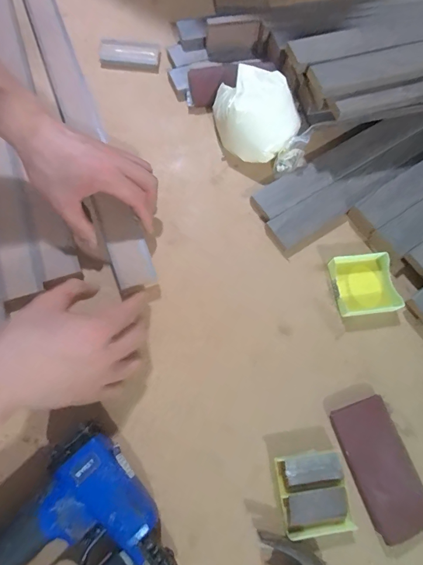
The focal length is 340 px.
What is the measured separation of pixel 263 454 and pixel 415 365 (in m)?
0.191

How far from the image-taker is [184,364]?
362 millimetres

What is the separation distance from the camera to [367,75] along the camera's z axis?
392 mm

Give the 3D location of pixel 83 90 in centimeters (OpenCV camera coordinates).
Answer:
(-16.5, -24.7, 44.1)

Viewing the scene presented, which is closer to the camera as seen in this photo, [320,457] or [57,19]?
[320,457]

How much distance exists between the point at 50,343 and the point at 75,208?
5.82 inches

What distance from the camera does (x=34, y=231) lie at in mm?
380

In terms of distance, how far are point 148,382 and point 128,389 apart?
2.4 centimetres

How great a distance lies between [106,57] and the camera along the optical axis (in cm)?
48.3

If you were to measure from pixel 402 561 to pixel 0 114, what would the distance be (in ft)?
1.776

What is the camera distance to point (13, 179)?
399 mm

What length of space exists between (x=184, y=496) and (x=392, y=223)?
367mm

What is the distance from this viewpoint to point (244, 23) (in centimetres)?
46.1

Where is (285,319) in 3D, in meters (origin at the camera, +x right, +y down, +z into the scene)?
(0.082, 0.041, 0.381)

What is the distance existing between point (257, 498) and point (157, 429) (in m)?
0.113

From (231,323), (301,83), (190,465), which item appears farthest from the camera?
(301,83)

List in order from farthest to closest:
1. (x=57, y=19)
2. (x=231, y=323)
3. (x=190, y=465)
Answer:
(x=57, y=19) → (x=231, y=323) → (x=190, y=465)

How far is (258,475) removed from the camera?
0.325m

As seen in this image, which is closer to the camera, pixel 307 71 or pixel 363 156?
pixel 307 71

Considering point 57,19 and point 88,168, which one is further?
point 57,19

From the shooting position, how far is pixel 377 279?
401 mm

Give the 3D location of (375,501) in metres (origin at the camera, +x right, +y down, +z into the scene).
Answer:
(0.150, 0.200, 0.313)

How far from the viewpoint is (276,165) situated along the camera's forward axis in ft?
1.446
